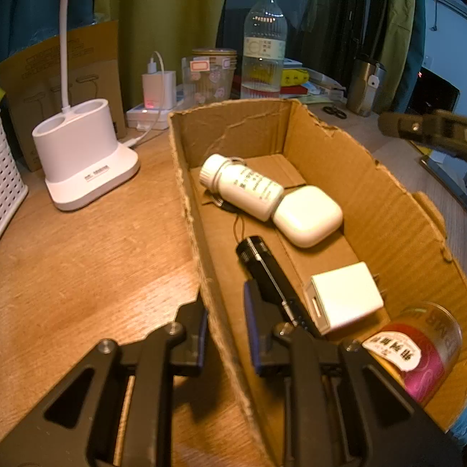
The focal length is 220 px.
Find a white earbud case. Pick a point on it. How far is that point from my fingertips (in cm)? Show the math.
Where the fingertips would meet: at (223, 291), depth ≈ 13.1 cm
White earbud case: at (305, 216), depth ≈ 14.8 cm
Ahead = object depth - fingertip depth = 14.8 - 13.1 = 1.7 cm
Right of the fingertips ≈ 5.7 cm
Down from the fingertips ≈ -4.7 cm
Distance = √(ahead² + right² + down²) = √(1.7² + 5.7² + (-4.7)²) = 7.6 cm
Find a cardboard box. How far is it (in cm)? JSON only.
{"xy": [402, 230], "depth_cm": 10.6}
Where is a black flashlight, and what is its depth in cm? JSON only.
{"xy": [271, 278], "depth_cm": 12.5}
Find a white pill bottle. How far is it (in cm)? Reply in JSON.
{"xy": [241, 185], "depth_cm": 15.6}
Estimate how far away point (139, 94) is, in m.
0.324
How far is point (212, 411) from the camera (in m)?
0.090
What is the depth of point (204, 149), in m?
0.200
